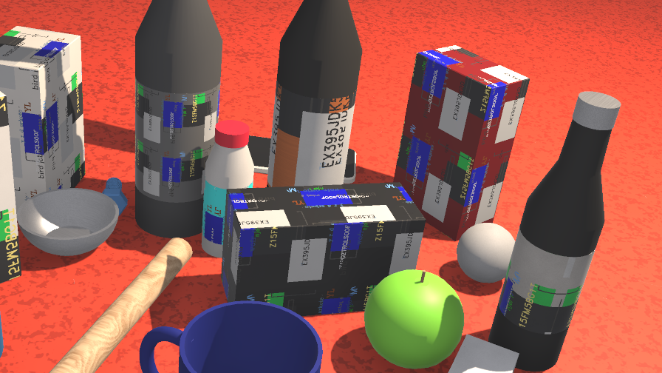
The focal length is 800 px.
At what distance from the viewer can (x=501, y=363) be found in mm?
628

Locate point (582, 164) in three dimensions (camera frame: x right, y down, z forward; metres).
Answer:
(0.183, -0.016, 0.581)

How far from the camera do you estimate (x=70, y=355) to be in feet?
1.885

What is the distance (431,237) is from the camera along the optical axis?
32.33 inches

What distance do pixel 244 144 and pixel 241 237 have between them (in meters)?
0.109

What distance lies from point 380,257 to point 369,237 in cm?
2.5

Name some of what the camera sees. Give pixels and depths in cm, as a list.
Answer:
- bottle (223, 175): 70.2 cm
- box (317, 244): 64.9 cm
- bowl (68, 220): 75.5 cm

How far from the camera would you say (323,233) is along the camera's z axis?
2.118 ft

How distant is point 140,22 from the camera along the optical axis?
127.7cm

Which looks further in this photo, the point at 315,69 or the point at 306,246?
the point at 315,69

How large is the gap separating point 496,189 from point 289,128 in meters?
0.233

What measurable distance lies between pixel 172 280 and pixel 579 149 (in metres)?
0.362

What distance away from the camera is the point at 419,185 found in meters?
0.839

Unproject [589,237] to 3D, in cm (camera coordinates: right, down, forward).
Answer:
(19.3, 3.8, 59.8)

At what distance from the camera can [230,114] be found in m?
1.020

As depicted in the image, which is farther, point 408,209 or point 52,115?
point 52,115

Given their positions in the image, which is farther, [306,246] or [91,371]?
[306,246]

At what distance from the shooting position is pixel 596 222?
0.596 metres
